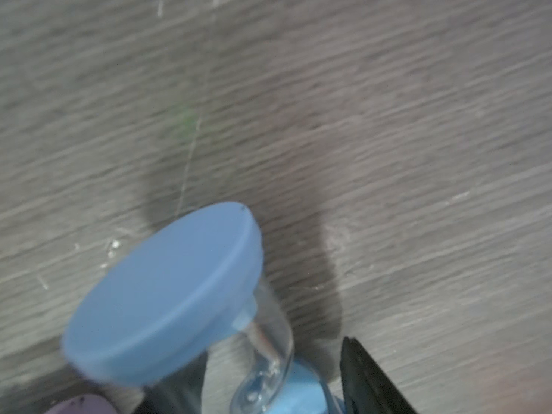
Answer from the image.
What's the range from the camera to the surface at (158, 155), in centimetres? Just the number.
7.4
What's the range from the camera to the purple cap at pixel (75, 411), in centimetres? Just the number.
9.1
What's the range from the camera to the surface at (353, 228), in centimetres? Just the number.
8.8
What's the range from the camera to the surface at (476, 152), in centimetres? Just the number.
8.2
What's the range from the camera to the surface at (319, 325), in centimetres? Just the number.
10.3
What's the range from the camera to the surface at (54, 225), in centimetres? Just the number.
7.8
